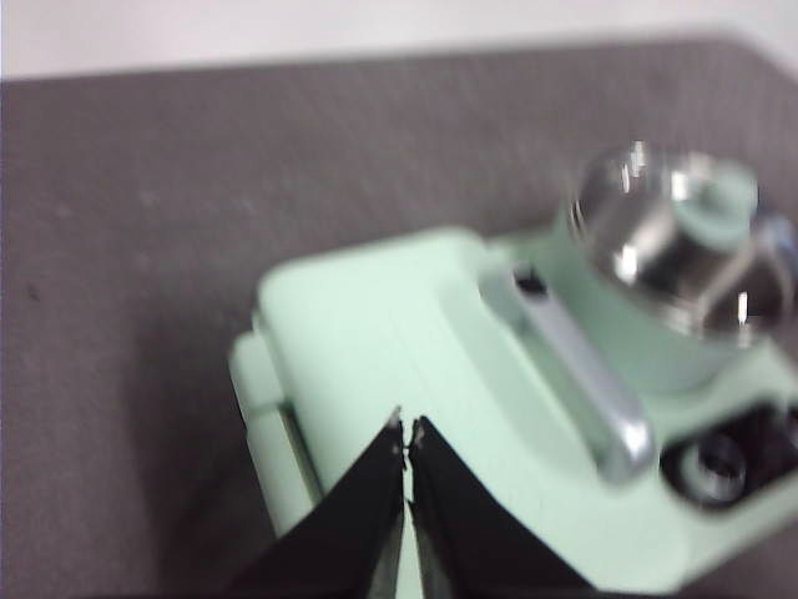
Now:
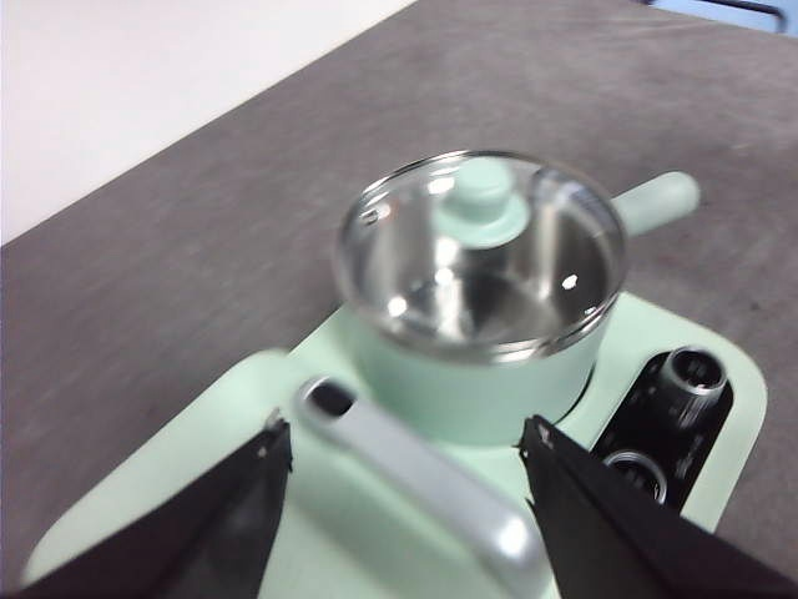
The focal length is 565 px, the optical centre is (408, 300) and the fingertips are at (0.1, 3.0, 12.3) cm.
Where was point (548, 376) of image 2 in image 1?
[692, 357]
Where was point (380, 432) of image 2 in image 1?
[562, 327]
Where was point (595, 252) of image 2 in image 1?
[775, 292]
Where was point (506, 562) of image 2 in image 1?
[624, 450]
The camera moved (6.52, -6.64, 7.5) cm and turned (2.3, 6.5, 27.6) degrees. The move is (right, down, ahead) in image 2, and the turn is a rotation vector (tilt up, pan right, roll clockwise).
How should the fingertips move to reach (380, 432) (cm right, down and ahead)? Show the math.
Same point in image 1: (562, 327)
Lens distortion: small
With the camera's turn undone = (562, 327) rotated by (-2.3, -6.5, -27.6) degrees = (498, 290)
Disparity in y = 290 − 432 = -142 px
Pixels from centre = 290 − 300 = -10 px
Depth = (focal length × move down − pixels from centre × move ahead) ÷ disparity = (565 × (-6.64) − (-10) × 7.5) ÷ (-142) = (-3751.6 − (-75)) ÷ (-142) = -3676.6 ÷ (-142) = 25.9 cm
Right of the camera = (x − centre x) × depth ÷ focal length = (380 − 408) × 25.9 ÷ 565 = -1.3 cm
Down from the camera = (y − centre y) × depth ÷ focal length = (432 − 300) × 25.9 ÷ 565 = 6.1 cm
Offset = (right, down, depth) − fingertips = (-1.3, 6.1, 25.9) − (0.1, 3.0, 12.3) = (-1.4, 3.1, 13.6) cm
Would closing now pinch that exact spot? no
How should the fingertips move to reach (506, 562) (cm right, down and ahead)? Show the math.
Same point in image 1: (624, 450)
Lens distortion: small
With the camera's turn undone = (624, 450) rotated by (-2.3, -6.5, -27.6) degrees = (605, 368)
Disparity in y = 368 − 562 = -194 px
Pixels from centre = 368 − 300 = 68 px
Depth = (focal length × move down − pixels from centre × move ahead) ÷ disparity = (565 × (-6.64) − 68 × 7.5) ÷ (-194) = (-3751.6 − 510) ÷ (-194) = -4261.6 ÷ (-194) = 22.0 cm
Right of the camera = (x − centre x) × depth ÷ focal length = (506 − 408) × 22.0 ÷ 565 = 3.8 cm
Down from the camera = (y − centre y) × depth ÷ focal length = (562 − 300) × 22.0 ÷ 565 = 10.2 cm
Offset = (right, down, depth) − fingertips = (3.8, 10.2, 22.0) − (0.1, 3.0, 12.3) = (3.7, 7.2, 9.7) cm
Would closing now pinch that exact spot? no
